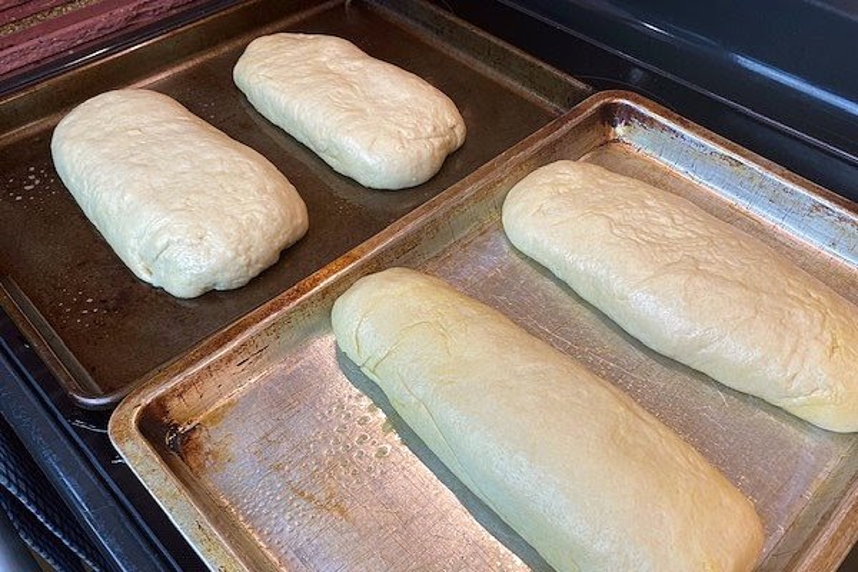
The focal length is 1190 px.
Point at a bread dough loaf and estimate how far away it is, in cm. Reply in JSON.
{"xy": [175, 193], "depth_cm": 97.2}
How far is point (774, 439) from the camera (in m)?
0.841
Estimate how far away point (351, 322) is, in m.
0.867
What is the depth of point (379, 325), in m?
0.860
